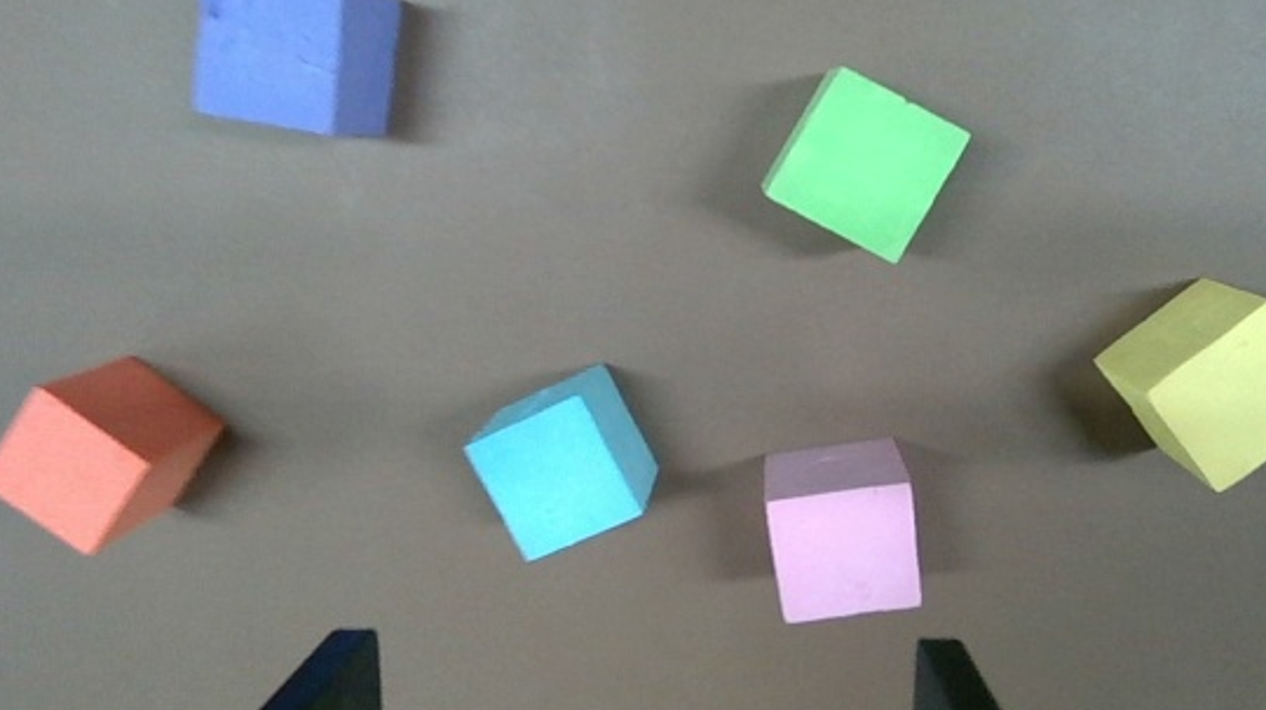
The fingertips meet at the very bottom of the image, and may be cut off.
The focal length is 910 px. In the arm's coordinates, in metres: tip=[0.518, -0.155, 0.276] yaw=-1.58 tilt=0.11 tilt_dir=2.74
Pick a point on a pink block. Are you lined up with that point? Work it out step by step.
Pink block: at (840, 530)
Spot straight below the gripper: (710, 356)
Offset right in the image: about 0.059 m
Offset up in the image: about -0.065 m
Image right, in the arm's axes = (cos(yaw), sin(yaw)) = (cos(-1.58), sin(-1.58)) = (-0.009, -1.000)
Image up, in the arm's axes = (-sin(yaw), cos(yaw)) = (1.000, -0.009)
Move = offset right * image right + offset up * image up = 0.059 * (-0.009, -1.000) + (-0.065) * (1.000, -0.009) = (-0.066, -0.058) m
Goal = tip + move = (0.518, -0.155) + (-0.066, -0.058) = (0.452, -0.213) m
Length of the move = sqrt((-0.066)^2 + (-0.058)^2) = 0.088 m
Lined up (within 0.02 m)? 0.088 >= 0.02, so no
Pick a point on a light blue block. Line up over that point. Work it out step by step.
Light blue block: at (561, 460)
Spot straight below the gripper: (710, 356)
Offset right in the image: about -0.064 m
Offset up in the image: about -0.034 m
Image right, in the arm's axes = (cos(yaw), sin(yaw)) = (cos(-1.58), sin(-1.58)) = (-0.009, -1.000)
Image up, in the arm's axes = (-sin(yaw), cos(yaw)) = (1.000, -0.009)
Move = offset right * image right + offset up * image up = -0.064 * (-0.009, -1.000) + (-0.034) * (1.000, -0.009) = (-0.033, 0.064) m
Goal = tip + move = (0.518, -0.155) + (-0.033, 0.064) = (0.485, -0.091) m
Length of the move = sqrt((-0.033)^2 + 0.064^2) = 0.072 m
Already lined up (within 0.02 m)? 0.072 >= 0.02, so no
